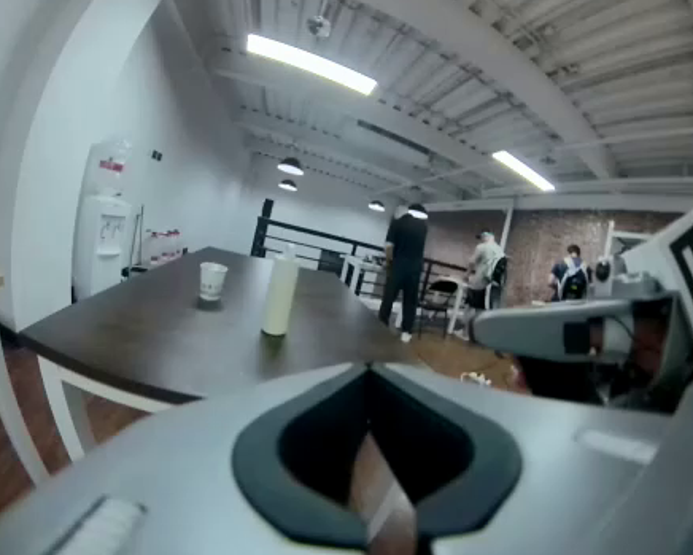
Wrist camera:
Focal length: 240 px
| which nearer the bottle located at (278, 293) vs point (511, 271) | the bottle located at (278, 293) |
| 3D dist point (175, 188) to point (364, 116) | 8.4 ft |
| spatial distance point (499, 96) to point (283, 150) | 14.2 ft |
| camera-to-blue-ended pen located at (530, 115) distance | no blue-ended pen visible |
